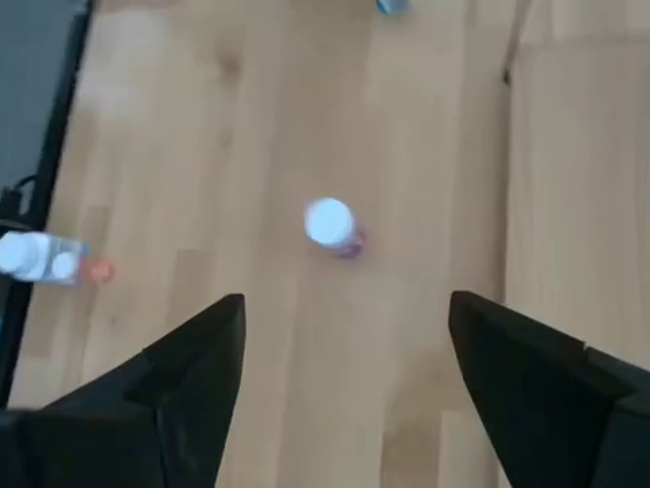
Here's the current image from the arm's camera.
Please report the distance between the fingertips and the white-capped bottle at [332, 225]. 9.7 in
